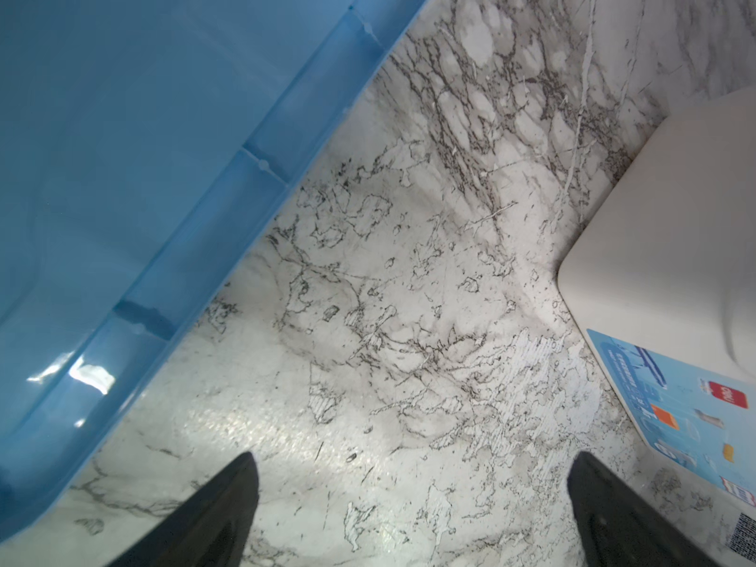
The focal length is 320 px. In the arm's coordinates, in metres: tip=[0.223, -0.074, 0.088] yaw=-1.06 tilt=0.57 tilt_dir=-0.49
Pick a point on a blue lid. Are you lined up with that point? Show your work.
Blue lid: at (107, 103)
Where the gripper would land: (331, 369)
Gap right in the image ≈ -0.074 m
Gap up in the image ≈ 0.107 m
Image right, in the arm's axes = (cos(yaw), sin(yaw)) = (cos(-1.06), sin(-1.06)) = (0.489, -0.872)
Image up, in the arm's axes = (-sin(yaw), cos(yaw)) = (0.872, 0.489)
Move = gap right × image right + gap up × image up = -0.074 × (0.489, -0.872) + 0.107 × (0.872, 0.489) = (0.057, 0.117) m
Target = tip + move = (0.223, -0.074) + (0.057, 0.117) = (0.280, 0.043) m
Distance to move = √(0.057² + 0.117²) = 0.130 m
Lined up (within 0.02 m)? 0.130 ≥ 0.02, so no
